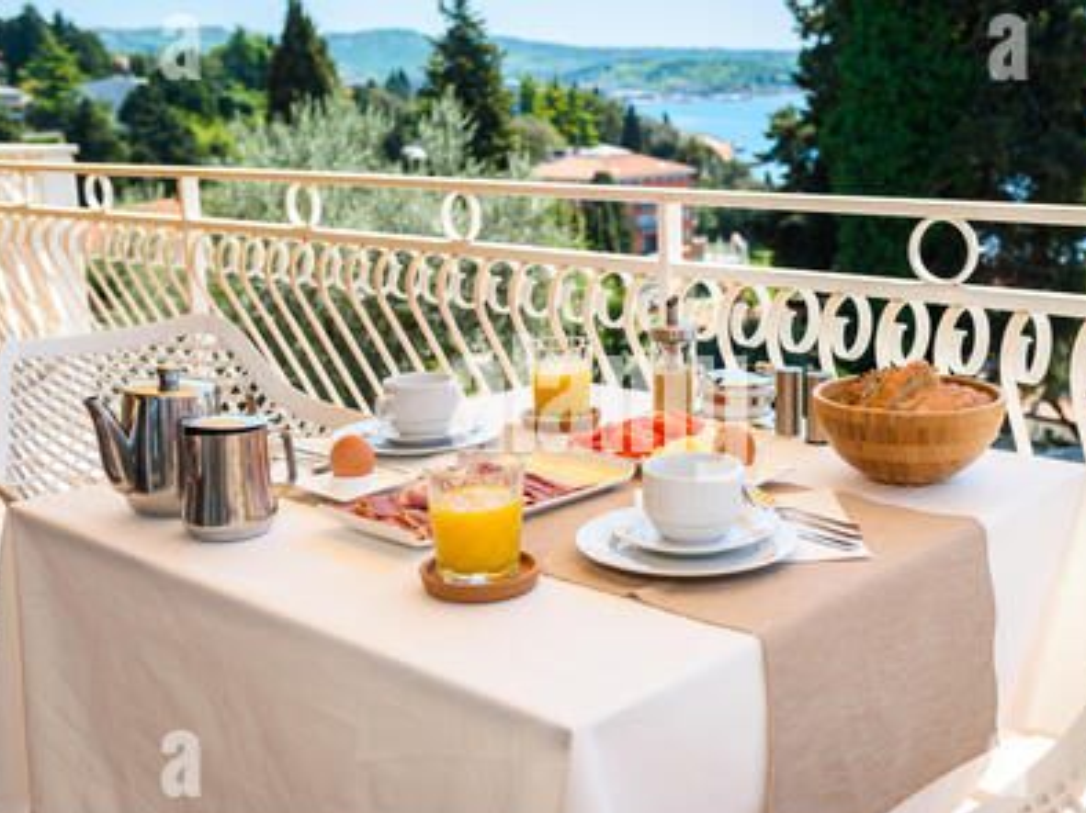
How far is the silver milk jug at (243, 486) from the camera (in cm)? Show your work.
Edges: (238, 414), (238, 541)
Actual span ≈ 12.9 cm
Span in pixels = 541 - 414 = 127 px
Focal length ≈ 1190 px
Distance from the camera = focal length × actual span / span in pixels = 1190 × 12.9 / 127 = 120.9 cm
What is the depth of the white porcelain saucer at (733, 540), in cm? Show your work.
Edges: (614, 529), (777, 528)
Actual span ≈ 15.8 cm
Span in pixels = √((777 - 614)² + (529 - 528)²) = 163 px
Distance from the camera = focal length × actual span / span in pixels = 1190 × 15.8 / 163 = 115.3 cm
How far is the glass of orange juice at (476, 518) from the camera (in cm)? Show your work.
Edges: (475, 452), (475, 585)
Actual span ≈ 11.9 cm
Span in pixels = 585 - 452 = 133 px
Distance from the camera = focal length × actual span / span in pixels = 1190 × 11.9 / 133 = 106.5 cm
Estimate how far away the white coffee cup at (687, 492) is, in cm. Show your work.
Edges: (641, 496), (743, 496)
Actual span ≈ 9.6 cm
Span in pixels = 743 - 641 = 102 px
Distance from the camera = focal length × actual span / span in pixels = 1190 × 9.6 / 102 = 112.0 cm
